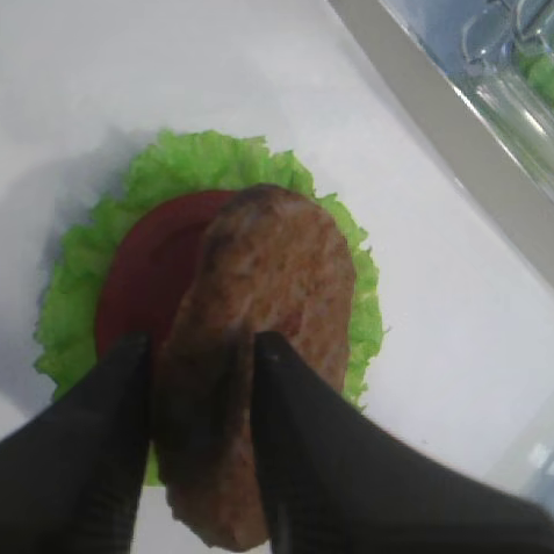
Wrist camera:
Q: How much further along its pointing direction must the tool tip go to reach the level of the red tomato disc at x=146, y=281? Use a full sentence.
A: Along the gripper's pointing direction, the red tomato disc at x=146, y=281 lies ahead of the fingertips by 5.2 cm.
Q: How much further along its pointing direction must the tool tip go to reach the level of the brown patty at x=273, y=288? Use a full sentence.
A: Along the gripper's pointing direction, the brown patty at x=273, y=288 lies ahead of the fingertips by 1.3 cm.
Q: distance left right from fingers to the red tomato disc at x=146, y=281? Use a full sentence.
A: Laterally, the red tomato disc at x=146, y=281 lies away from the gripper tips by 1.7 cm left.
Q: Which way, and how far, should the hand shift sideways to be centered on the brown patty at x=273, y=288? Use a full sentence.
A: The lateral move that lines the hand up with the brown patty at x=273, y=288 is 1.5 cm right.
